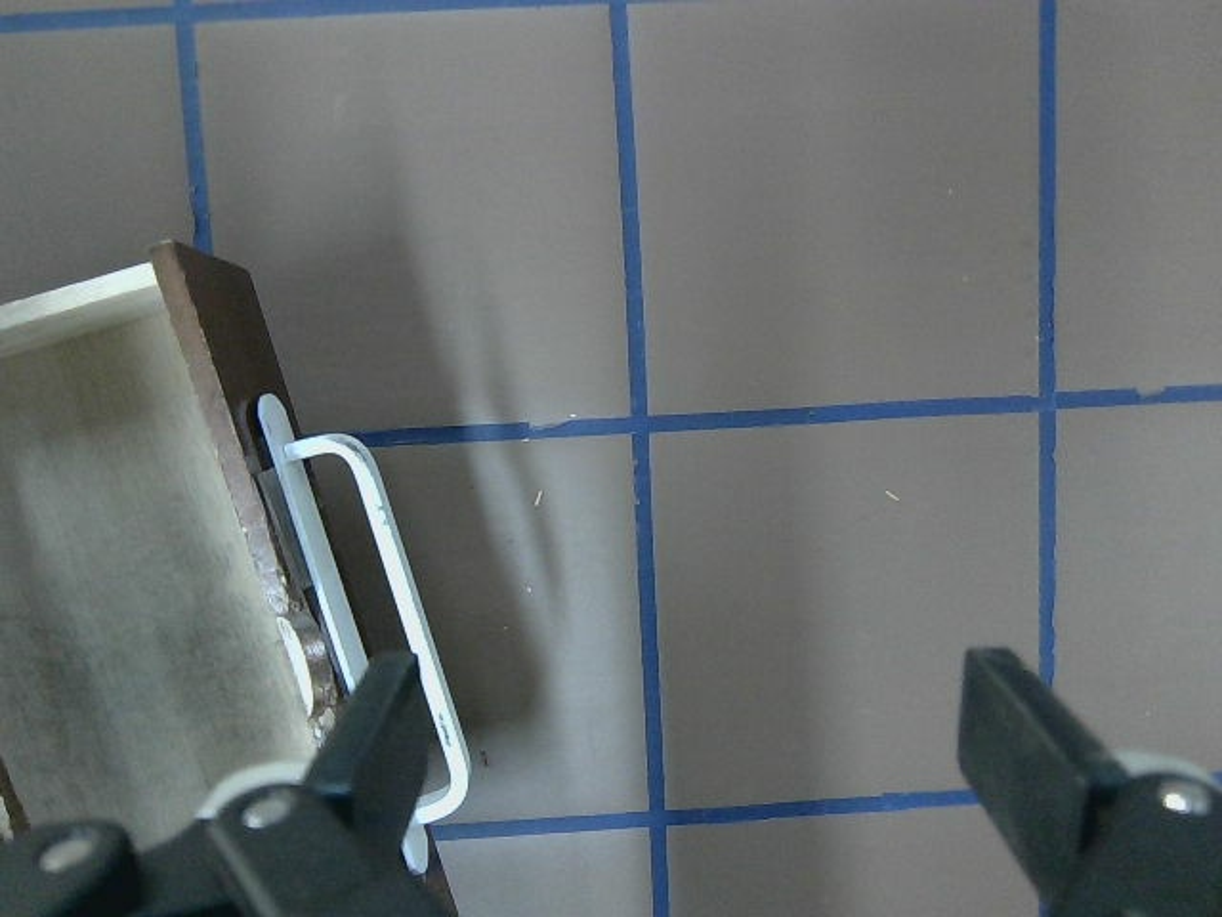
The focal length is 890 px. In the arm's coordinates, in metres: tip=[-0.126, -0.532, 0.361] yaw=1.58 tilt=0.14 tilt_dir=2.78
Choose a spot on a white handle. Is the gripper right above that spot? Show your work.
White handle: at (291, 449)
Spot straight below the gripper: (630, 475)
Error right in the image ≈ -0.137 m
Error up in the image ≈ 0.028 m
Image right, in the arm's axes = (cos(yaw), sin(yaw)) = (cos(1.58), sin(1.58)) = (-0.009, 1.000)
Image up, in the arm's axes = (-sin(yaw), cos(yaw)) = (-1.000, -0.009)
Move = error right × image right + error up × image up = -0.137 × (-0.009, 1.000) + 0.028 × (-1.000, -0.009) = (-0.027, -0.137) m
Target = tip + move = (-0.126, -0.532) + (-0.027, -0.137) = (-0.153, -0.669) m
Distance to move = √((-0.027)² + (-0.137)²) = 0.140 m
Lined up (within 0.02 m)? 0.140 ≥ 0.02, so no
